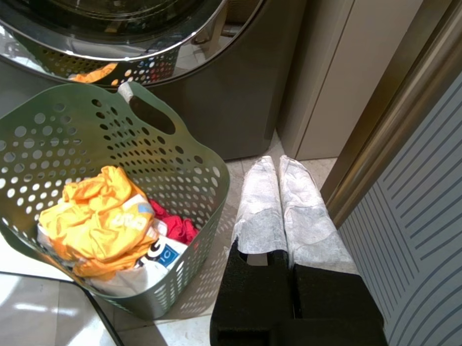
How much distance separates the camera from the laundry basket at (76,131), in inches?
About 25.4 in.
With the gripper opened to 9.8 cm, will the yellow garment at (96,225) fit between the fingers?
No.
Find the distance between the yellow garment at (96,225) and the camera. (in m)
About 0.636 m.
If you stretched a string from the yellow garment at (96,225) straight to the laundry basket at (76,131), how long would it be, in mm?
About 194 mm.
